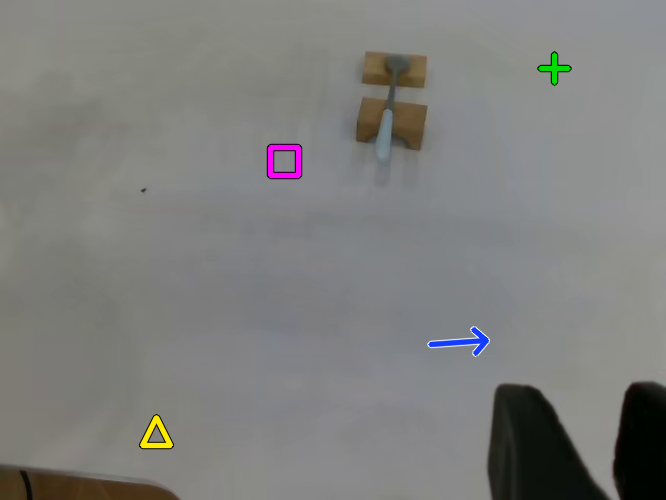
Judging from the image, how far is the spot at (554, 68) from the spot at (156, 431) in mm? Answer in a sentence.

That's roughly 497 millimetres.

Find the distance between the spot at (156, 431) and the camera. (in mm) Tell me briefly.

Around 457 millimetres.

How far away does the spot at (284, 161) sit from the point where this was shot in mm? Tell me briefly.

Roughly 575 millimetres.

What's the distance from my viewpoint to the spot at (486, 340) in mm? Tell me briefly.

Estimated at 491 millimetres.

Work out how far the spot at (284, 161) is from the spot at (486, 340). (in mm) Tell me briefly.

About 237 millimetres, straight-line.

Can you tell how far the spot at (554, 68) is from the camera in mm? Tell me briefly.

About 631 millimetres.

